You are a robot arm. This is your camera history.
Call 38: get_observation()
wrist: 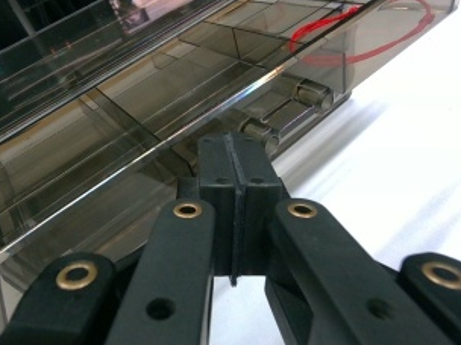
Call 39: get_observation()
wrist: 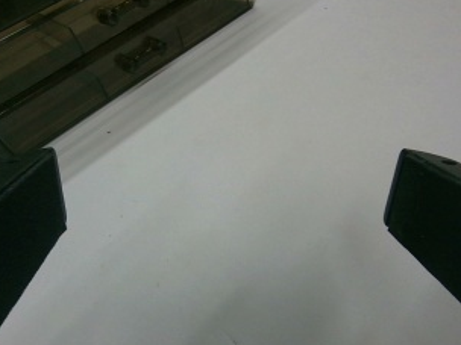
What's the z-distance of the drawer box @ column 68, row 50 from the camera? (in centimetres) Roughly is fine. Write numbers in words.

nineteen centimetres

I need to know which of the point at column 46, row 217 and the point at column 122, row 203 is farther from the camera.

the point at column 122, row 203

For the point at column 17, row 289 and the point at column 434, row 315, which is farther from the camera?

the point at column 434, row 315

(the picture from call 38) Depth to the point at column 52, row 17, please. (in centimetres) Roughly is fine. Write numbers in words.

one hundred forty-three centimetres

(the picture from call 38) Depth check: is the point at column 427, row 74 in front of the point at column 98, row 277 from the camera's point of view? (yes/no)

no

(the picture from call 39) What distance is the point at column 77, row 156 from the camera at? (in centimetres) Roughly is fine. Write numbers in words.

twenty-one centimetres

